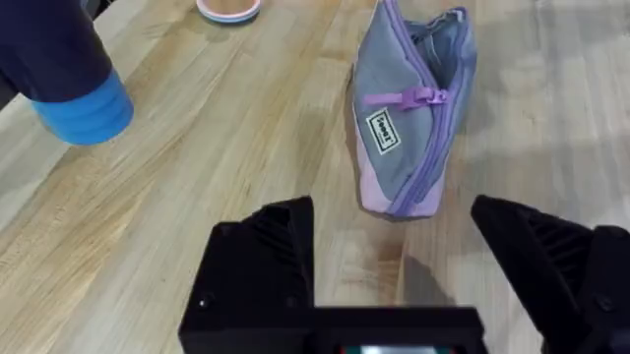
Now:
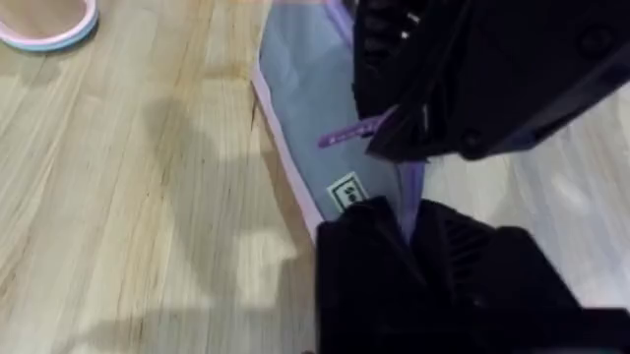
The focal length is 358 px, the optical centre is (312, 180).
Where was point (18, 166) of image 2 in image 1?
[194, 83]
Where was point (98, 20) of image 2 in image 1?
[259, 10]
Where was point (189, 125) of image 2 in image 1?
[303, 82]
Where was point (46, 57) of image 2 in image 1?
[222, 27]
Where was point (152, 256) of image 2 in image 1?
[264, 150]
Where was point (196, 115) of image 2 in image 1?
[309, 77]
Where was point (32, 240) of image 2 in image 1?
[195, 124]
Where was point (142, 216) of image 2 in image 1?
[262, 127]
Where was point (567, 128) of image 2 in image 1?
[607, 144]
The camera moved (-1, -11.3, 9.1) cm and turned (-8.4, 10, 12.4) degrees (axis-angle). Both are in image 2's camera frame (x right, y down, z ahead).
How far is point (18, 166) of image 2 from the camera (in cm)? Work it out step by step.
Same point in image 1: (194, 83)
Lens distortion: small
Without the rotation = (194, 83) rotated by (8.4, -10, -12.4) degrees = (84, 53)
Disparity in y = 53 − 166 = -113 px
Pixels from centre = 53 − 180 = -127 px
Depth = (focal length × move down − pixels from centre × move ahead) / disparity = (358 × (-11.3) − (-127) × 9.1) / (-113) = (-4045.4 − (-1155.7)) / (-113) = -2889.7 / (-113) = 25.6 cm
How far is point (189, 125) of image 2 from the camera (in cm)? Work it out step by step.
Same point in image 1: (303, 82)
Lens distortion: small
Without the rotation = (303, 82) rotated by (8.4, -10, -12.4) degrees = (209, 31)
Disparity in y = 31 − 125 = -94 px
Pixels from centre = 31 − 180 = -149 px
Depth = (focal length × move down − pixels from centre × move ahead) / disparity = (358 × (-11.3) − (-149) × 9.1) / (-94) = (-4045.4 − (-1355.9)) / (-94) = -2689.5 / (-94) = 28.6 cm
